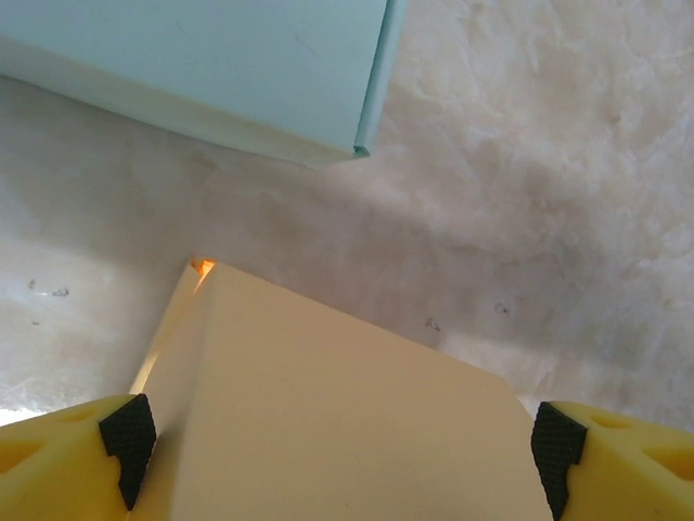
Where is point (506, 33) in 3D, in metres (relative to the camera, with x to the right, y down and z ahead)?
(0.093, -0.129, 0.236)

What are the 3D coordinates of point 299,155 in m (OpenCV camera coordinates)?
(-0.016, -0.045, 0.176)

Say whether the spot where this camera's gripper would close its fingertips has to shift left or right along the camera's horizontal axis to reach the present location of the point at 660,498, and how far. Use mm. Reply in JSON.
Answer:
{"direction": "right", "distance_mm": 44}

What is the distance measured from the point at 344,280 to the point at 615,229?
8.62 inches

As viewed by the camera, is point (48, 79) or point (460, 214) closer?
point (48, 79)

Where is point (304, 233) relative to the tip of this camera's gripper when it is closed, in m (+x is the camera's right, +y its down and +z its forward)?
(-0.017, -0.048, 0.107)

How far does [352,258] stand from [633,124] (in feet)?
0.776

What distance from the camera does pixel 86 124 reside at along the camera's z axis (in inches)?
6.13

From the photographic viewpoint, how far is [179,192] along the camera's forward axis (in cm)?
17.4

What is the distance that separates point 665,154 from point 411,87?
23.4 centimetres

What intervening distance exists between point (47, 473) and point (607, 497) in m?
0.088

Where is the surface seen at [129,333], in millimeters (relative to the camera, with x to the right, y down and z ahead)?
(-86, 28, 173)

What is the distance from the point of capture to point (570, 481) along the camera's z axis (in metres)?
0.080

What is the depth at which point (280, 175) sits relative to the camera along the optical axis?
7.52 inches

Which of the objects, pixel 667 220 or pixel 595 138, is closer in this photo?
pixel 595 138

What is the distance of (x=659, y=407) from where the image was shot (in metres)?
0.369

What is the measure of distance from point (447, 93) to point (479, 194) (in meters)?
0.059

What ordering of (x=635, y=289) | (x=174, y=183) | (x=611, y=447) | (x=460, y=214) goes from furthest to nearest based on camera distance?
(x=635, y=289) > (x=460, y=214) > (x=174, y=183) > (x=611, y=447)

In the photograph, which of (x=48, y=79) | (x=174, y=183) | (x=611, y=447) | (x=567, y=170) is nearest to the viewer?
(x=611, y=447)

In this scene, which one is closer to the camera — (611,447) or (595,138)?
(611,447)

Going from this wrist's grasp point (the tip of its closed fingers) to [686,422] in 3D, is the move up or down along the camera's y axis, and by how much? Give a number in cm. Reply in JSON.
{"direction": "down", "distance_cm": 11.4}

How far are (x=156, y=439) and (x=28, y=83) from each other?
13.0 cm

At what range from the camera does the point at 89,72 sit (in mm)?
125

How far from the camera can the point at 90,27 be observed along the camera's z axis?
118 millimetres

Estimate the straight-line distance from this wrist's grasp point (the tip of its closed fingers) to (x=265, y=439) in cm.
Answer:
2.3

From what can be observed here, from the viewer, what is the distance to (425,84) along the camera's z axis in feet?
0.713

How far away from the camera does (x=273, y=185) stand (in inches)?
7.50
